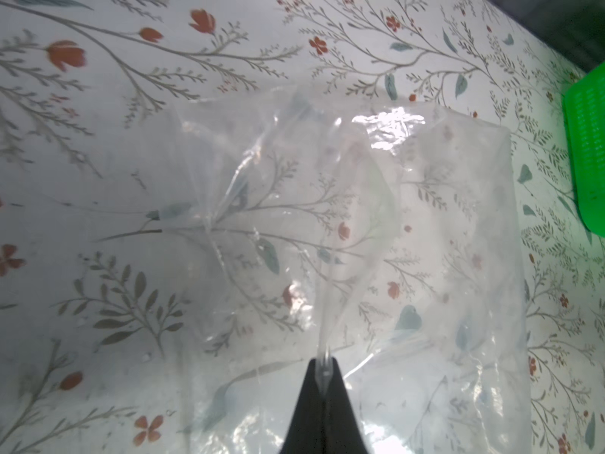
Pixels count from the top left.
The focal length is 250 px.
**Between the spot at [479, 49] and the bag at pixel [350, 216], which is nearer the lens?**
The bag at pixel [350, 216]

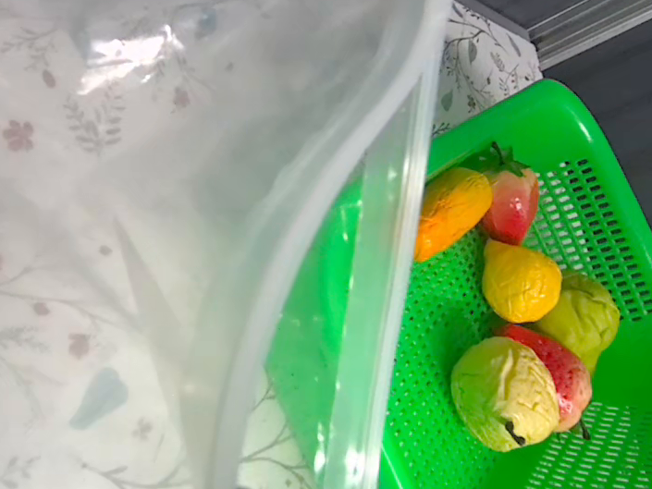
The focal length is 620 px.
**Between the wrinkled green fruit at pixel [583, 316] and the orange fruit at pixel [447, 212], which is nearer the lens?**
The orange fruit

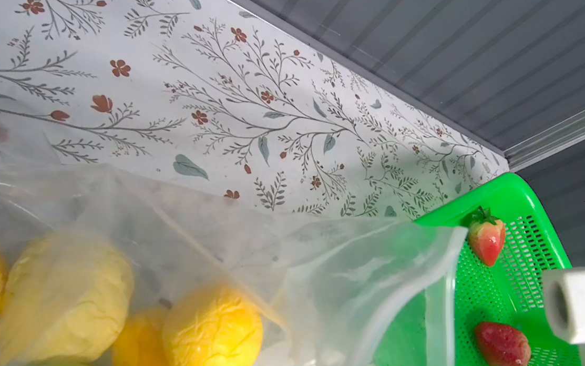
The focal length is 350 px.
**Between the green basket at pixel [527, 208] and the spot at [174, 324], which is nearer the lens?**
The spot at [174, 324]

